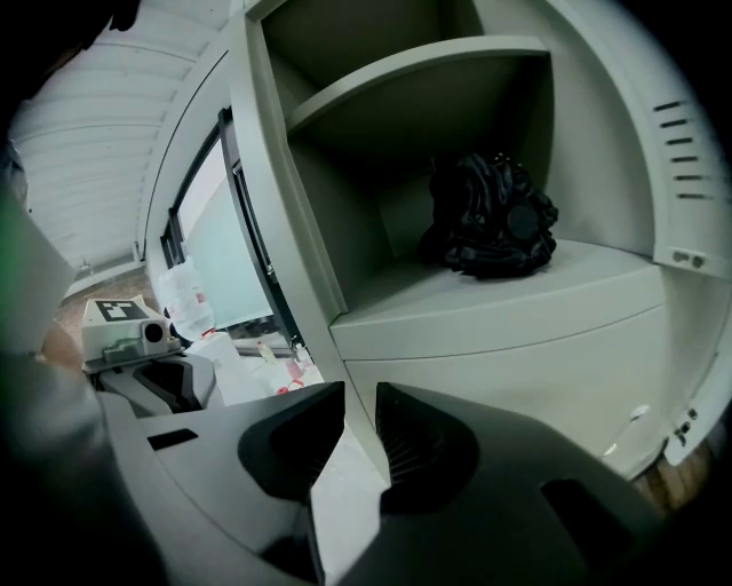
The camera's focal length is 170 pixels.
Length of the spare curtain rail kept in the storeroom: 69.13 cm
camera-to-spot at pixel (278, 293) minus camera-to-spot at pixel (467, 284)? Roughly is fine. 104 cm
Let me know the depth of the black bag @ (493, 219). Roughly is fine. 8 cm
The spot at pixel (269, 181) or the shelf @ (503, 303): which one is farther away from the camera? The spot at pixel (269, 181)
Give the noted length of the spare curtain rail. 69.13 cm
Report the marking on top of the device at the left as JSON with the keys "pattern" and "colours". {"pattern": "square fiducial-style marker", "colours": ["black", "white"]}
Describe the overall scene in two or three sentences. A wide-angle view past a gripper's dark jaws shows an open, pale grey cabinet with a crumpled, shiny black item inside. To the left are a window, a white ribbed ceiling and another gripper-like device with a black-and-white marker on it. Some small items sit on a white surface near the window.
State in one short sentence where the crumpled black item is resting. It is resting on a surface inside the open grey cabinet, below a shelf.
